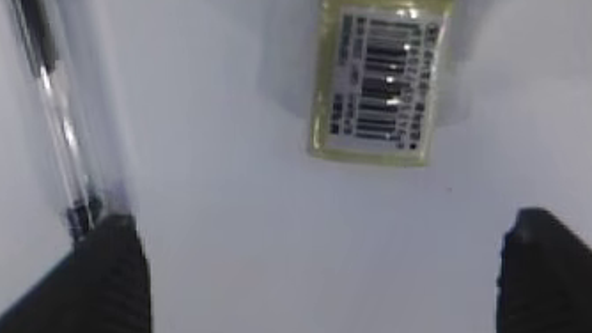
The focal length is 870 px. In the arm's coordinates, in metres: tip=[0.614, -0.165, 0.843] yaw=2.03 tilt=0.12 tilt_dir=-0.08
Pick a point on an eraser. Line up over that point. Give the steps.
Eraser: at (380, 85)
Going straight down, the gripper lands at: (327, 108)
Offset right in the picture ≈ 0.008 m
Offset up in the picture ≈ 0.005 m
Picture right, in the arm's axes = (cos(yaw), sin(yaw)) = (cos(2.03), sin(2.03)) = (-0.443, 0.896)
Picture up, in the arm's axes = (-sin(yaw), cos(yaw)) = (-0.896, -0.443)
Move = offset right × picture right + offset up × picture up = 0.008 × (-0.443, 0.896) + 0.005 × (-0.896, -0.443) = (-0.008, 0.005) m
New position = tip + move = (0.614, -0.165) + (-0.008, 0.005) = (0.606, -0.160) m
Distance to move = √((-0.008)² + 0.005²) = 0.009 m
Lined up before moving (within 0.02 m)? 0.009 < 0.02, so yes
